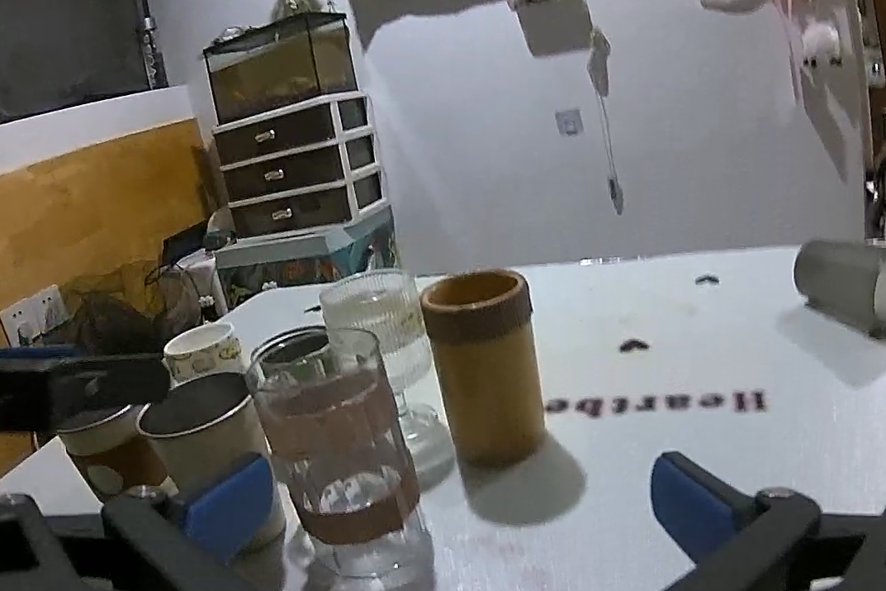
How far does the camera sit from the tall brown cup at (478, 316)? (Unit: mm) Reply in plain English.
In this image, the depth of the tall brown cup at (478, 316) is roughly 377 mm.
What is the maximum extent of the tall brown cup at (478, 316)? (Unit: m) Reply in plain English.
The physical length of the tall brown cup at (478, 316) comes to roughly 0.134 m.
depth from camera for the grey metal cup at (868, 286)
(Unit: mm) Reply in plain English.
In this image, the depth of the grey metal cup at (868, 286) is roughly 434 mm.
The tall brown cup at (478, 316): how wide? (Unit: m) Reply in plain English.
To grasp the tall brown cup at (478, 316), the gripper must open about 0.066 m.
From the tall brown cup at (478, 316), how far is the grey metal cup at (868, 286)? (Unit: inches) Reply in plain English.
The estimated distance from the grey metal cup at (868, 286) to the tall brown cup at (478, 316) is 13.1 in.
